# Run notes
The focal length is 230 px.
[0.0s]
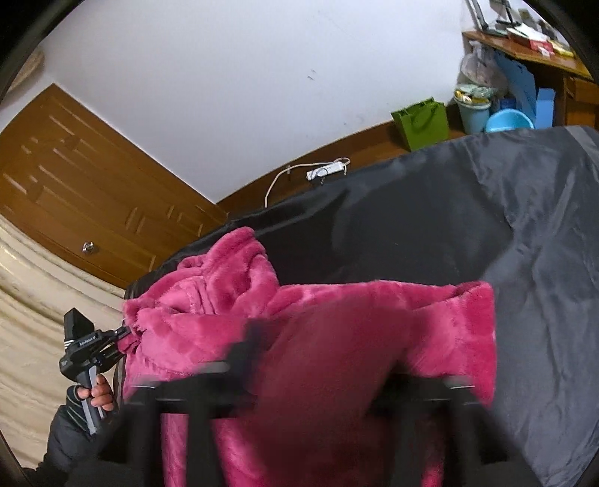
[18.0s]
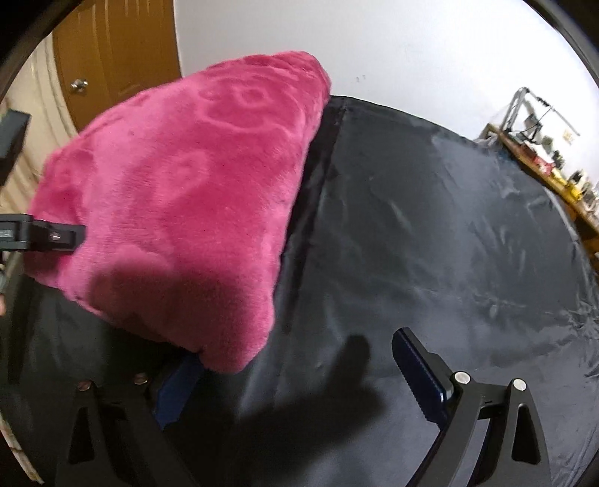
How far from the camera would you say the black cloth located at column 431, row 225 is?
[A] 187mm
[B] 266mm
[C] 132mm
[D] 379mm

A

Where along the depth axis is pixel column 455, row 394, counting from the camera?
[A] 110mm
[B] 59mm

B

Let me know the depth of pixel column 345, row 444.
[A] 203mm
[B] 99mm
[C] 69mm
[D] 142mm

B

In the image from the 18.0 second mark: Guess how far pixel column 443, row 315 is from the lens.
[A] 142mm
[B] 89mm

A

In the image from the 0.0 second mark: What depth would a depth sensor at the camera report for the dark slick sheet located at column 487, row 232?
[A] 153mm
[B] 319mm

A

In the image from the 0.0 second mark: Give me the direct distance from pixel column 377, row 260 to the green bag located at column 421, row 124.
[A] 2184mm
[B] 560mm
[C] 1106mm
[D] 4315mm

C

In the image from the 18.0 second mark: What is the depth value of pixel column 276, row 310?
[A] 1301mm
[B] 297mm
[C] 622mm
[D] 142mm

D

